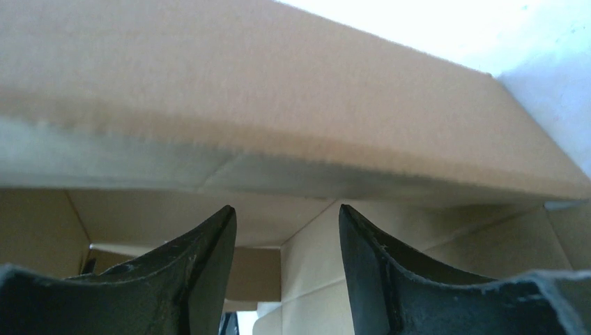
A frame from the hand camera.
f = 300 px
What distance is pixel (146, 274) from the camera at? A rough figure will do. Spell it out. seven centimetres
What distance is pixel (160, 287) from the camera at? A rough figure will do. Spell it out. six centimetres
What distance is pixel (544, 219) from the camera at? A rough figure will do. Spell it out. ten centimetres
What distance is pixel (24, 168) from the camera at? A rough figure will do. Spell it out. seven centimetres
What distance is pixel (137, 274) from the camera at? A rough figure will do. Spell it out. seven centimetres
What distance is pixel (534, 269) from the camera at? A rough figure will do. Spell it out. ten centimetres
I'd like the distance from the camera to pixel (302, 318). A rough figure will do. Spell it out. twenty-six centimetres
